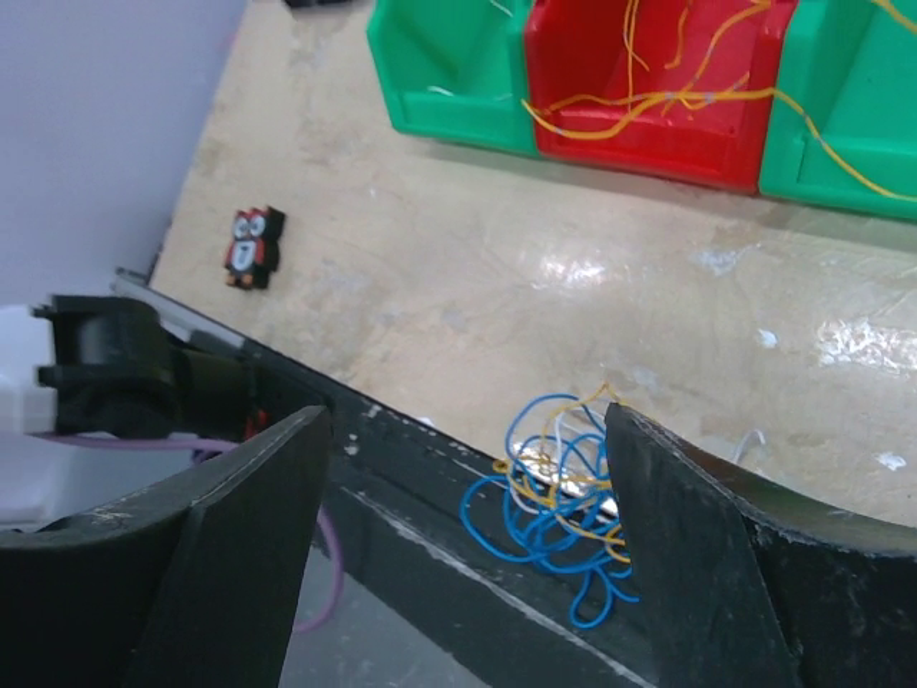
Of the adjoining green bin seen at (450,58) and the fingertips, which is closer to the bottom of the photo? the fingertips
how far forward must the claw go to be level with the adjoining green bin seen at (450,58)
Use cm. 32.5
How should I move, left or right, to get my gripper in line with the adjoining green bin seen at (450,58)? left
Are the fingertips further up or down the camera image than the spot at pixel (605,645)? up
